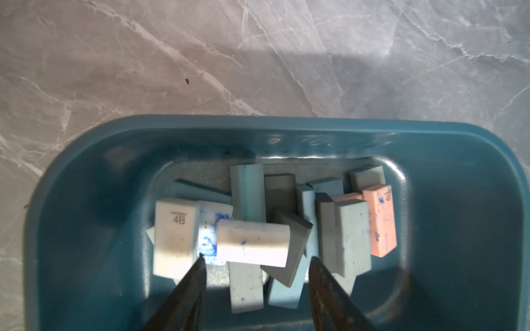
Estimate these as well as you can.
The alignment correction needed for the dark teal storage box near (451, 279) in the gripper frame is 139 millimeters to the right and 43 millimeters down.
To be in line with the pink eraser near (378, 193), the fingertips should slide 83 millimeters to the right.
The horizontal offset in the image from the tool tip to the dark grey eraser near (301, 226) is 27 millimeters to the right.
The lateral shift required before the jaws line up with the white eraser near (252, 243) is 4 millimeters to the left.
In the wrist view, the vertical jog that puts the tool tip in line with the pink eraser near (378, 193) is 11 millimeters up.
